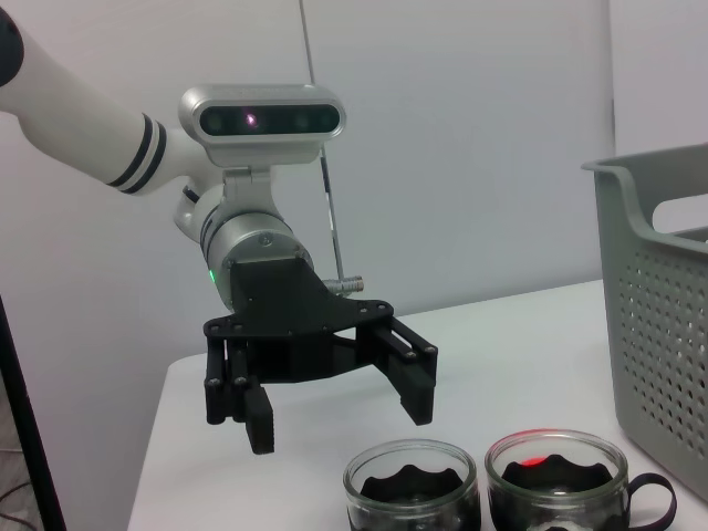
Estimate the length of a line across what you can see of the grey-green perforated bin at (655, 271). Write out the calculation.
Physical span ≈ 20.6 cm
Edge pixels: (645, 154), (645, 449)
Apparent span = 449 - 154 = 295 px
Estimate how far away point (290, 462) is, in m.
0.521
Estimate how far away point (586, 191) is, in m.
0.873
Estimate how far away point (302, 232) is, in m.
0.847
